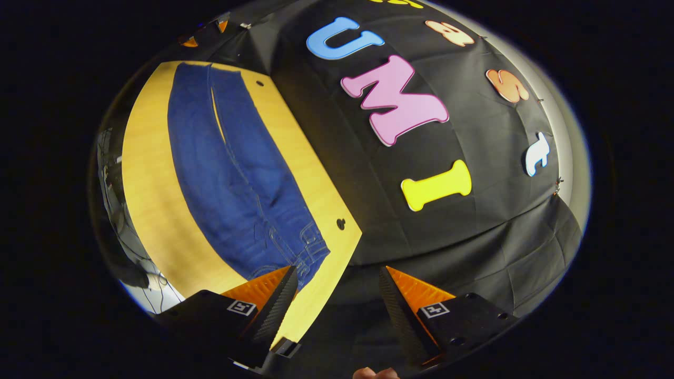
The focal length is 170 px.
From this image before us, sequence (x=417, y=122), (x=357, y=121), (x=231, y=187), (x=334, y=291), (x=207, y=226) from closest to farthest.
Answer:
(x=207, y=226)
(x=231, y=187)
(x=417, y=122)
(x=357, y=121)
(x=334, y=291)

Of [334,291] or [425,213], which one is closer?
[425,213]

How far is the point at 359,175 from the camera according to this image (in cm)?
70.8

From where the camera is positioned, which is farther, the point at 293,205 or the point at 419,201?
the point at 419,201

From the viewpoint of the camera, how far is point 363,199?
753mm

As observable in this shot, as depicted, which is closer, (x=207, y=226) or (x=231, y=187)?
(x=207, y=226)

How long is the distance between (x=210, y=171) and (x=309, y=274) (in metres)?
0.387

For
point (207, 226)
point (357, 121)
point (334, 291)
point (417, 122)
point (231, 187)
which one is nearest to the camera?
point (207, 226)

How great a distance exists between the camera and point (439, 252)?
2.199 feet

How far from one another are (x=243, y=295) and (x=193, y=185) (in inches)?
12.50

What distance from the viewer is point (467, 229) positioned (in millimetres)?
595

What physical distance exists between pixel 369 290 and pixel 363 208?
0.473 meters

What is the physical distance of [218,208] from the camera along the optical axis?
0.959 feet

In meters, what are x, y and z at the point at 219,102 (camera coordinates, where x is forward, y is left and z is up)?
(0.399, 0.417, 0.363)

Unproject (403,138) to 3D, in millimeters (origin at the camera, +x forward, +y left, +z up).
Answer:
(557, -239, 229)

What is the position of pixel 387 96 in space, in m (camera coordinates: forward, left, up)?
(0.506, -0.182, 0.406)

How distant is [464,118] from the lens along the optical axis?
1.399ft

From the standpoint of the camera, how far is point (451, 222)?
2.012ft

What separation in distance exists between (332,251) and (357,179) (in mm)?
354

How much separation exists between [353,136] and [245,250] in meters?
0.584

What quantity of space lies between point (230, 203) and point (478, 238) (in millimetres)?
983

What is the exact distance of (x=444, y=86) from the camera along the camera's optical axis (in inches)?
15.69

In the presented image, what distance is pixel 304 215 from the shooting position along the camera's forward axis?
21.08 inches
